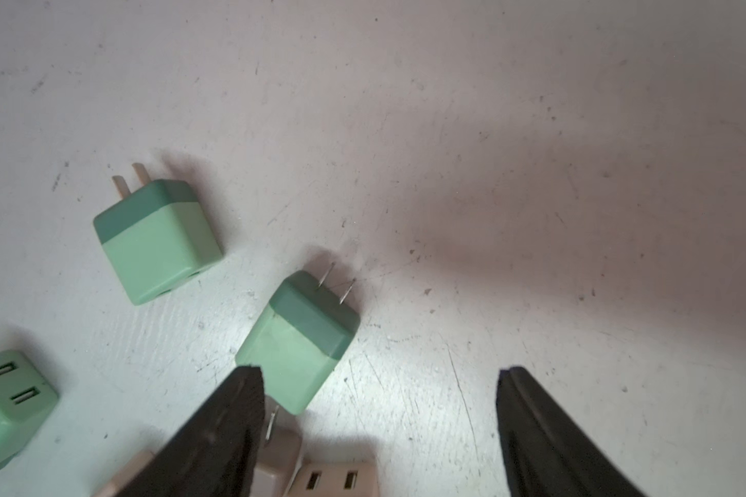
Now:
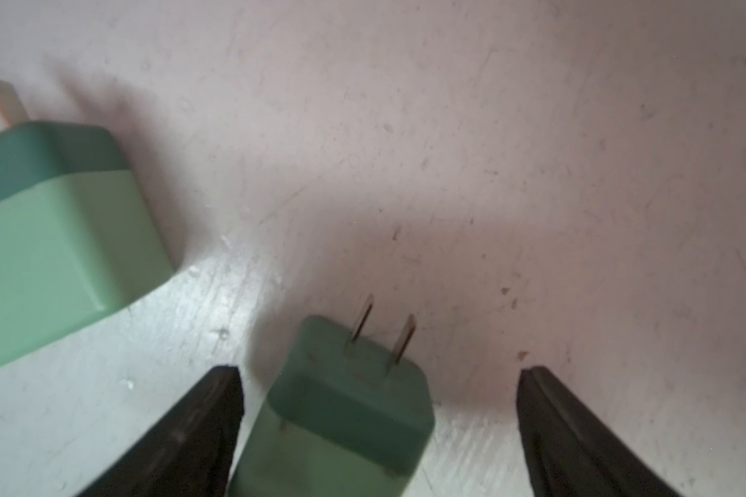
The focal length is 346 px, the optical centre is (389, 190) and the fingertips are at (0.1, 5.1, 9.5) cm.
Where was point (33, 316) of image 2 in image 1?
[157, 275]
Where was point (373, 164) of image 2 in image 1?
[327, 184]
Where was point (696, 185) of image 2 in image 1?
[522, 175]
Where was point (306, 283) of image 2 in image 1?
[295, 257]
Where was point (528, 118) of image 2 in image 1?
[413, 148]
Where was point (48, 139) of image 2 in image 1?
[162, 188]
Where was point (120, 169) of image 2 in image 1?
[194, 201]
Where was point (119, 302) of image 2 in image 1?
[197, 267]
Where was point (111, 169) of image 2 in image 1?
[190, 201]
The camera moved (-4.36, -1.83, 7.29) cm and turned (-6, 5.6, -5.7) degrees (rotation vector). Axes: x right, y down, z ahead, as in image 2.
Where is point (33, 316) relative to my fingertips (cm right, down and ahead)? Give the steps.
Same point in image 1: (157, 275)
Lens distortion: small
With the camera's turn undone = (157, 275) rotated by (6, -5.6, 5.7) degrees = (103, 216)
Disparity in y = 216 − 316 = -100 px
Pixels from centre = 216 − 190 = 26 px
Depth = (focal length × move down − pixels from centre × move ahead) ÷ disparity = (346 × (-1.83) − 26 × 7.29) ÷ (-100) = (-633.18 − 189.54) ÷ (-100) = -822.72 ÷ (-100) = 8.2 cm
Right of the camera ≈ -8.5 cm
Down from the camera ≈ 2.8 cm
From the fingertips = (right, down, depth) − fingertips = (-8.5, 2.8, 8.2) − (0.1, 5.1, 9.5) = (-8.6, -2.3, -1.3) cm
Between the fingers? no
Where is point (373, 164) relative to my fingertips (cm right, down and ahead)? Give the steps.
Same point in image 1: (327, 184)
Lens distortion: small
With the camera's turn undone = (327, 184) rotated by (6, -5.6, 5.7) degrees = (293, 139)
Disparity in x = 293 − 373 = -80 px
Pixels from centre = 293 − 389 = -96 px
Depth = (focal length × move right − pixels from centre × move ahead) ÷ disparity = (346 × (-4.36) − (-96) × 7.29) ÷ (-80) = (-1508.56 − (-699.84)) ÷ (-80) = -808.72 ÷ (-80) = 10.1 cm
Right of the camera = (x − centre x) × depth ÷ focal length = (373 − 389) × 10.1 ÷ 346 = -0.5 cm
Down from the camera = (y − centre y) × depth ÷ focal length = (164 − 190) × 10.1 ÷ 346 = -0.8 cm
From the fingertips = (right, down, depth) − fingertips = (-0.5, -0.8, 10.1) − (0.1, 5.1, 9.5) = (-0.6, -5.9, 0.6) cm
Between the fingers? no
